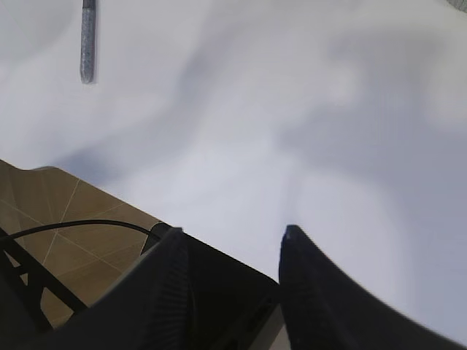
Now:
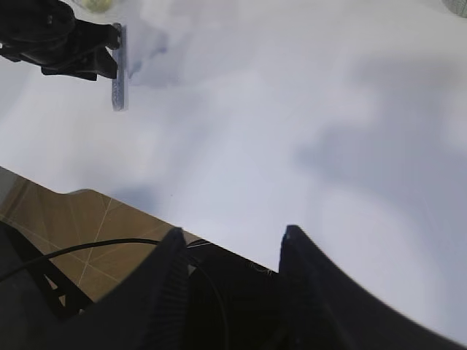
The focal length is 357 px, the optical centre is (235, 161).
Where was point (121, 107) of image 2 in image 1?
[90, 80]
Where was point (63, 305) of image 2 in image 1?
[26, 284]
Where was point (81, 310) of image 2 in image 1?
[46, 290]
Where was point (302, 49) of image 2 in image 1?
[289, 30]
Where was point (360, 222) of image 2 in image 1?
[337, 218]
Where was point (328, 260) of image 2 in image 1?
on the gripper
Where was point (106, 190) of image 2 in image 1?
[72, 169]
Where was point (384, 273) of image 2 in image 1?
[357, 270]
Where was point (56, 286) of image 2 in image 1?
[18, 264]
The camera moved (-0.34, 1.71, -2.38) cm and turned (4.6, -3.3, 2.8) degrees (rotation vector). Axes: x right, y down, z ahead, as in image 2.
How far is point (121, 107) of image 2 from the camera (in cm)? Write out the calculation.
Same point in image 1: (90, 80)
Lens distortion: small
Without the rotation = (90, 80) rotated by (-4.6, 3.3, -2.8) degrees = (112, 117)
Shift in y = 117 − 107 = 10 px
Pixels from centre = 117 − 161 = -44 px
Depth = (focal length × move down − pixels from centre × move ahead) ÷ shift = (357 × 1.71 − (-44) × (-2.38)) ÷ 10 = (610.47 − 104.72) ÷ 10 = 505.75 ÷ 10 = 50.6 cm
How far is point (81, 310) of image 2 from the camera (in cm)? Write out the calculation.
Same point in image 1: (46, 290)
Lens distortion: small
Without the rotation = (46, 290) rotated by (-4.6, 3.3, -2.8) degrees = (73, 328)
Shift in y = 328 − 310 = 18 px
Pixels from centre = 328 − 161 = 167 px
Depth = (focal length × move down − pixels from centre × move ahead) ÷ shift = (357 × 1.71 − 167 × (-2.38)) ÷ 18 = (610.47 − (-397.46)) ÷ 18 = 1007.93 ÷ 18 = 56.0 cm
